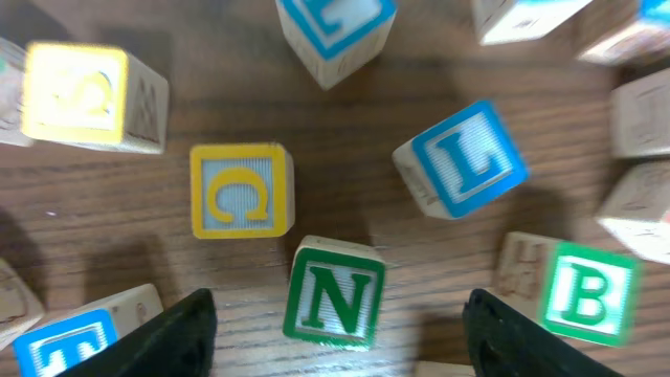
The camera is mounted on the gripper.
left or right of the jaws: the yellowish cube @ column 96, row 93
left
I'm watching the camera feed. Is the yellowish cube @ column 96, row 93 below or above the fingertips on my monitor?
above
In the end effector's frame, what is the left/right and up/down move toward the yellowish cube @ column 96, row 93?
left 0.07 metres, up 0.05 metres
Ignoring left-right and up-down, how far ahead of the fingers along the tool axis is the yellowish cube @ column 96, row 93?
0.04 metres
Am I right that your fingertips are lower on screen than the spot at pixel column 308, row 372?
no
